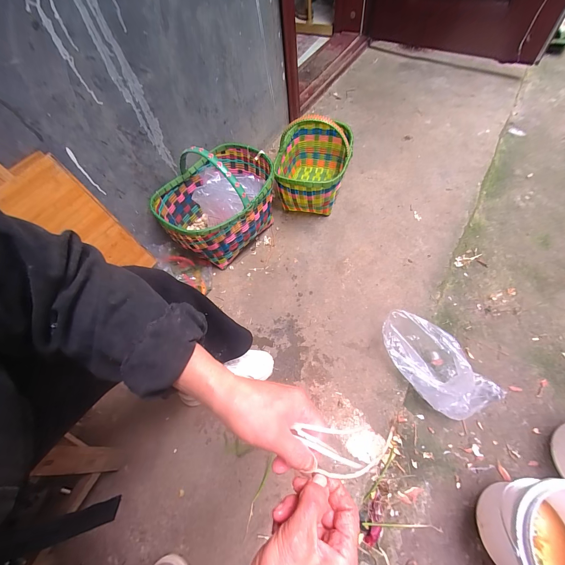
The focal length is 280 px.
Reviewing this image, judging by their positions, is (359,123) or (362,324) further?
(359,123)

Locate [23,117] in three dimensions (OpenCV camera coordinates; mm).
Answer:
(-518, -329, 549)

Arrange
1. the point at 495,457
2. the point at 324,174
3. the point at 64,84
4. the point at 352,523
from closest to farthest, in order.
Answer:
the point at 352,523 < the point at 64,84 < the point at 495,457 < the point at 324,174

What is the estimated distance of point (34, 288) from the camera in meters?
0.243

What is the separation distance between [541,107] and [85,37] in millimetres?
1739

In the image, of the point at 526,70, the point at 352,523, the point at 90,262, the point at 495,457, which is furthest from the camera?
the point at 526,70

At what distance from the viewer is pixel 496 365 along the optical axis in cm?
76.0

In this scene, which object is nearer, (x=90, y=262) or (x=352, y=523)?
(x=352, y=523)

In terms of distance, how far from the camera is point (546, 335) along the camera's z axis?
2.570 ft

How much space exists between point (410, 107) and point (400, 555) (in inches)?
62.91

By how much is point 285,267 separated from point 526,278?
0.767 meters

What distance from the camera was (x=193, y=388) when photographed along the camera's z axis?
0.879 ft

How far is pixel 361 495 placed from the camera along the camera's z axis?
0.617 meters

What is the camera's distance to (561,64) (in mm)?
1357

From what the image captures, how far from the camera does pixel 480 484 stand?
24.97 inches

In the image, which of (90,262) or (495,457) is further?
(495,457)

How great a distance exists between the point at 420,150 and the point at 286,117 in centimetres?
61.4

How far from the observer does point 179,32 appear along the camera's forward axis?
0.711 meters

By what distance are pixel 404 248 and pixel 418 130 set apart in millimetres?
641

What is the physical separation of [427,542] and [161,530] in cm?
58.2

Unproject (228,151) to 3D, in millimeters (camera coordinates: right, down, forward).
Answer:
(-184, -449, 946)

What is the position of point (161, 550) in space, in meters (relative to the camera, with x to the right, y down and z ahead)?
(-0.260, 0.577, 0.592)

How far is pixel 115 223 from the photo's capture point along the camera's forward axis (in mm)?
680
